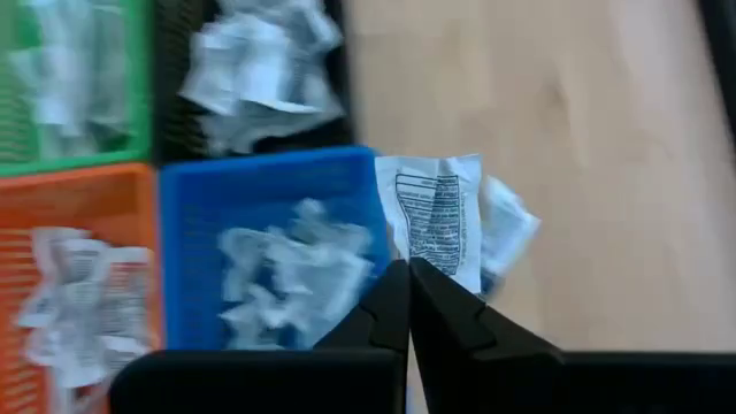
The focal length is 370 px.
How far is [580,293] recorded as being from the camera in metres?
0.243

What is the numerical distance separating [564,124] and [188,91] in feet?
0.820

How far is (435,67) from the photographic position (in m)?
0.270

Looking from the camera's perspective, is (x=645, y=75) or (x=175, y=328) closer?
(x=175, y=328)

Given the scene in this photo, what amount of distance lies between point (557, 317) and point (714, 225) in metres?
0.129

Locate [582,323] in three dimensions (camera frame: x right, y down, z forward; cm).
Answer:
(14.0, 7.5, 24.1)

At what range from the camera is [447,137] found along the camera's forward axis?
0.258 meters

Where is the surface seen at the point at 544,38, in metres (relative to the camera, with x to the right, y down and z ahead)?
(0.130, -0.125, 0.273)

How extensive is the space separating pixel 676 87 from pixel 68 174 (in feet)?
1.272

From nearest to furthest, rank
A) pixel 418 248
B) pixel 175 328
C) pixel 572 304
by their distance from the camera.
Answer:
pixel 418 248, pixel 175 328, pixel 572 304

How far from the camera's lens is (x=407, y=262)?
101 millimetres

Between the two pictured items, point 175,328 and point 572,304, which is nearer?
point 175,328

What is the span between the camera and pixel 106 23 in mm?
225

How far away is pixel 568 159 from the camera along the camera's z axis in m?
0.258

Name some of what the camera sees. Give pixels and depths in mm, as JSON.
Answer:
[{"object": "packet", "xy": [437, 219], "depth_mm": 120}, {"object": "blue bin", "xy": [265, 230], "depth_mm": 238}]

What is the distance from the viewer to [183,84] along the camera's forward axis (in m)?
0.225

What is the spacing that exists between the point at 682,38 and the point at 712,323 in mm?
203

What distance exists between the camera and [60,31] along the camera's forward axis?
211 mm
